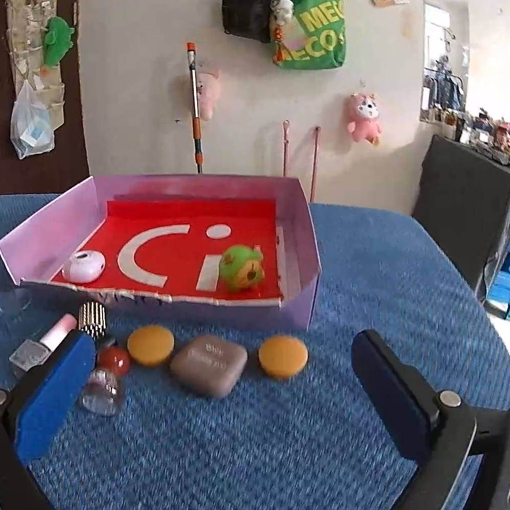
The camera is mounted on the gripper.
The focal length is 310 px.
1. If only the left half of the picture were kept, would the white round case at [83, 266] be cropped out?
no
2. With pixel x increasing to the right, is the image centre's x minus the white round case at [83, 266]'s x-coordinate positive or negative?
positive
